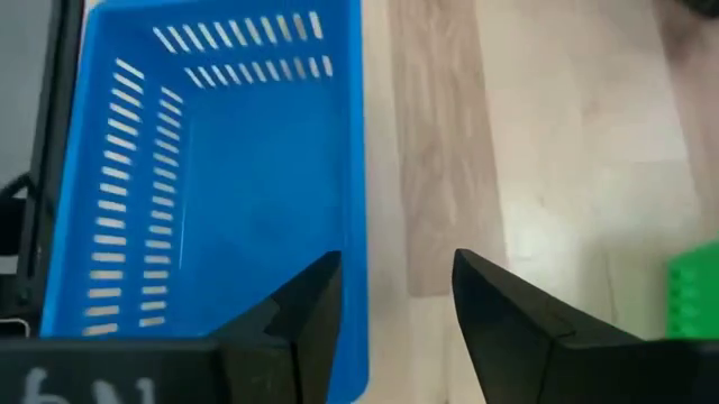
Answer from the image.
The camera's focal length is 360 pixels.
* **end effector to the blue basket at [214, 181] axial (cm):** 9.1
* **the blue basket lateral offset from jaws (cm; use signs: + is right):** -9.0
